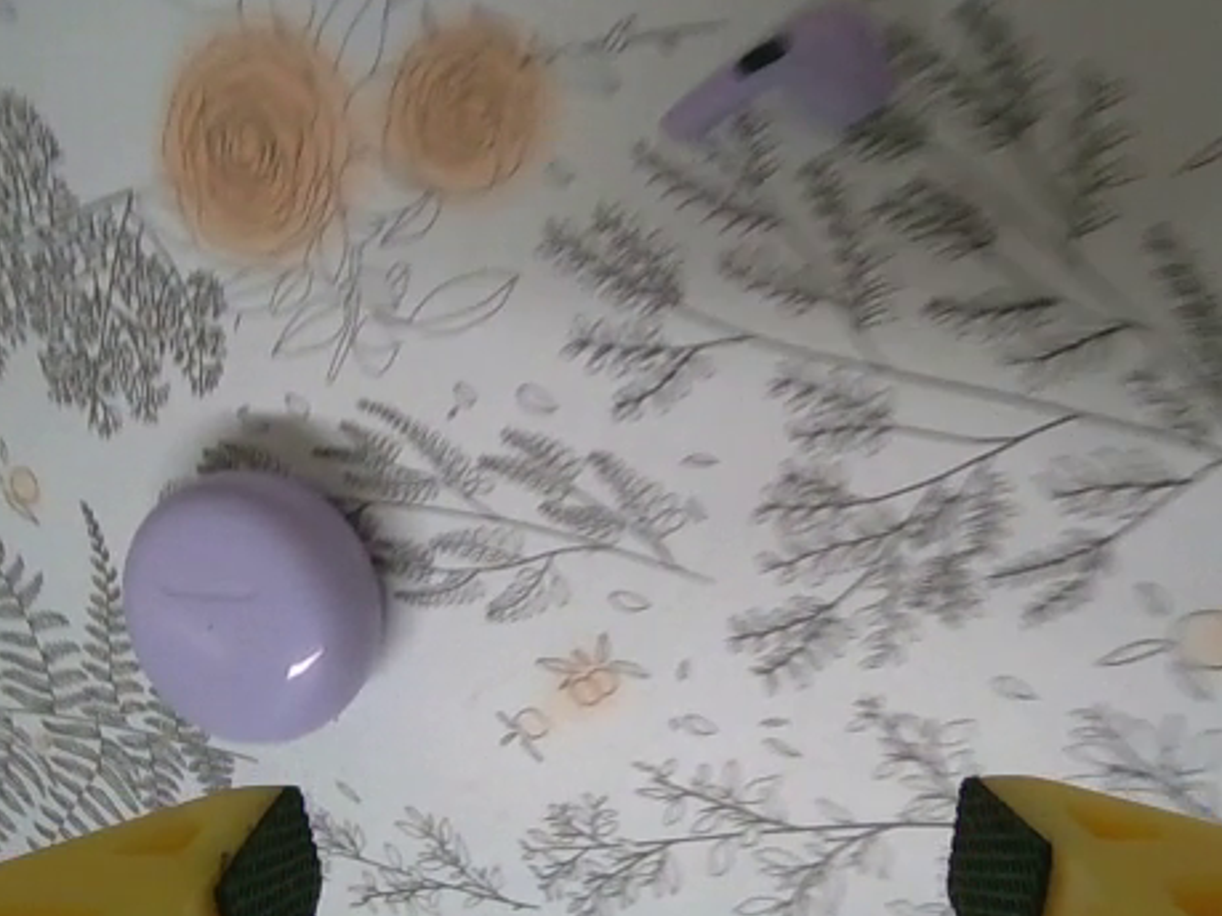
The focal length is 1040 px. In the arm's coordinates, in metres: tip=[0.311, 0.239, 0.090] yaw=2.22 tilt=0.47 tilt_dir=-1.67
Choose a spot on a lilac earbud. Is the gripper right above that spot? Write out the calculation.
Lilac earbud: pixel (823, 59)
Where the gripper would land: (798, 600)
Gap right in the picture ≈ 0.006 m
Gap up in the picture ≈ 0.079 m
Picture right, in the arm's axes = (cos(yaw), sin(yaw)) = (cos(2.22), sin(2.22)) = (-0.605, 0.797)
Picture up, in the arm's axes = (-sin(yaw), cos(yaw)) = (-0.797, -0.605)
Move = gap right × picture right + gap up × picture up = 0.006 × (-0.605, 0.797) + 0.079 × (-0.797, -0.605) = (-0.067, -0.043) m
New position = tip + move = (0.311, 0.239) + (-0.067, -0.043) = (0.244, 0.196) m
Distance to move = √((-0.067)² + (-0.043)²) = 0.080 m
Lined up (within 0.02 m)? 0.080 ≥ 0.02, so no
